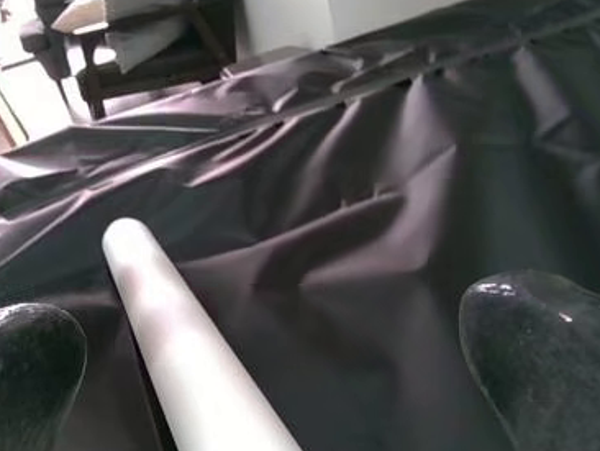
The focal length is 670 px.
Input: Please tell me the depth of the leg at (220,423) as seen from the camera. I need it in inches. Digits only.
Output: 7.8
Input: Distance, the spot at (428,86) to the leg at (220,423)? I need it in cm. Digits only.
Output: 37.1
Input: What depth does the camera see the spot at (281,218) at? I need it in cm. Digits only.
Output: 36.4
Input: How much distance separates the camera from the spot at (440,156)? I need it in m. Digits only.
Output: 0.410
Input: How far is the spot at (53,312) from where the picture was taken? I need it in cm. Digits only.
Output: 9.3
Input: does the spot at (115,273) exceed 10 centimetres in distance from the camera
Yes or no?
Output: yes
